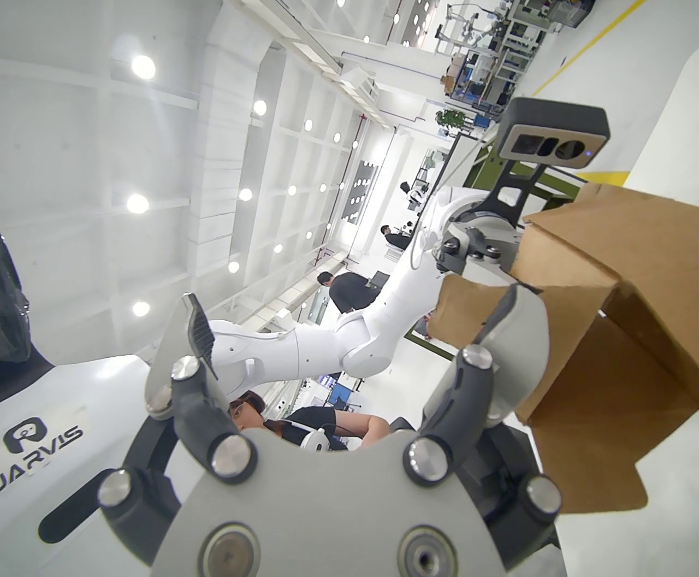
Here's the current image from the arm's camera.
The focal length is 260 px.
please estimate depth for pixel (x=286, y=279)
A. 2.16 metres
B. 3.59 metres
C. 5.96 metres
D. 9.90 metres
C.

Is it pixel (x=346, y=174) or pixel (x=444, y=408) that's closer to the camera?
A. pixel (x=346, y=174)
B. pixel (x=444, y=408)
B.

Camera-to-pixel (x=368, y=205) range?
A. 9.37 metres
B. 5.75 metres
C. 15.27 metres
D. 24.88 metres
B.

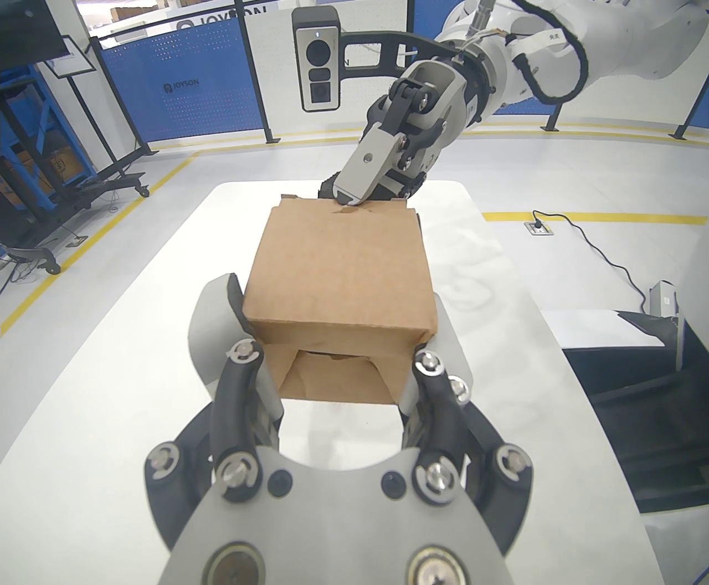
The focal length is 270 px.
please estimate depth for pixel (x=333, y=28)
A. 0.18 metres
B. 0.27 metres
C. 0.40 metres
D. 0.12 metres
A.

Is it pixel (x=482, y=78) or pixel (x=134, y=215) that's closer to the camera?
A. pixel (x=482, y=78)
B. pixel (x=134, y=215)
A.

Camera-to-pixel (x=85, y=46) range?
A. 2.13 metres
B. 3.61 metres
A.

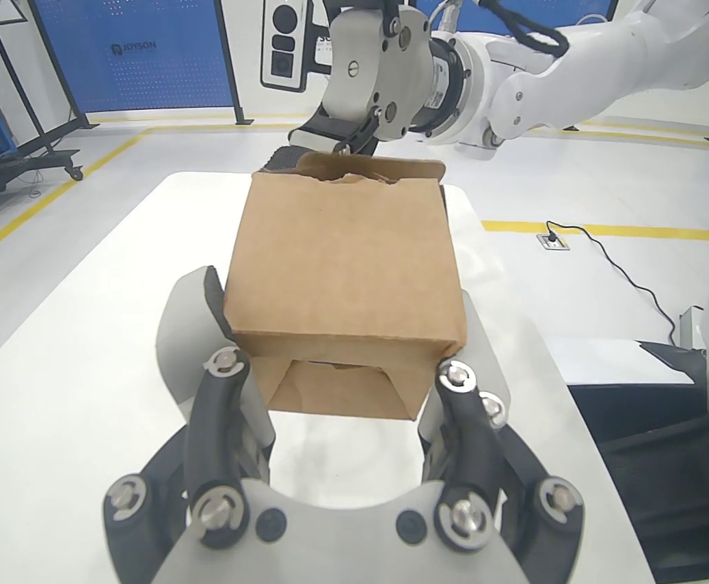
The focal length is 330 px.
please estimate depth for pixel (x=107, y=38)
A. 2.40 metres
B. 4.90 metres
A.

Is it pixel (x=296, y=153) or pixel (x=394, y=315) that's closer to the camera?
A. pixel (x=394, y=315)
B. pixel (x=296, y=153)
A.

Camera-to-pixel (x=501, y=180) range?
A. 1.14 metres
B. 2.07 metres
B.

